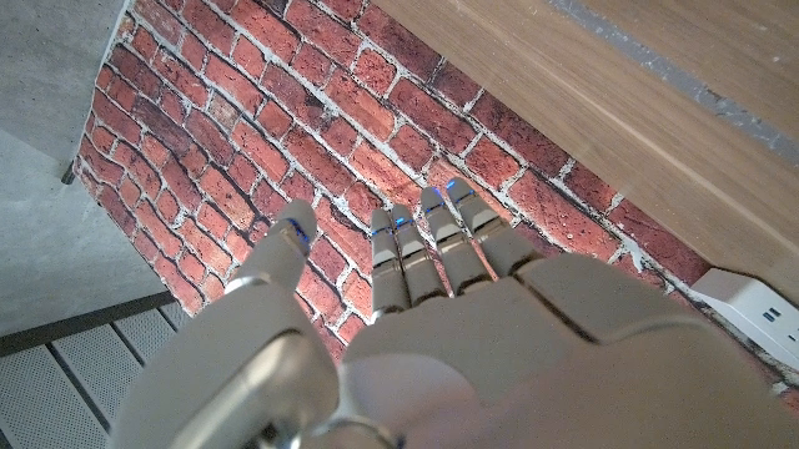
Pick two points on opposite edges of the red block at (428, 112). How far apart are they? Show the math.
Physical size: about 17.7 cm
Edge pixels: (396, 85), (467, 144)
Size in pixels = sqrt((467 - 396)^2 + (144 - 85)^2) = 92 px
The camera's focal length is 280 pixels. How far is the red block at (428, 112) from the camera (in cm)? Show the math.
Distance from the camera = focal length * physical size / size in pixels = 280 * 17.7 / 92 = 53.9 cm
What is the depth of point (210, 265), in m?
0.687
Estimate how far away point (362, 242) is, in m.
0.575
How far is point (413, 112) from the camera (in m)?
0.540
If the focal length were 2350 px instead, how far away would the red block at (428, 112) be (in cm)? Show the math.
Distance from the camera = focal length * physical size / size in pixels = 2350 * 17.7 / 92 = 452.1 cm
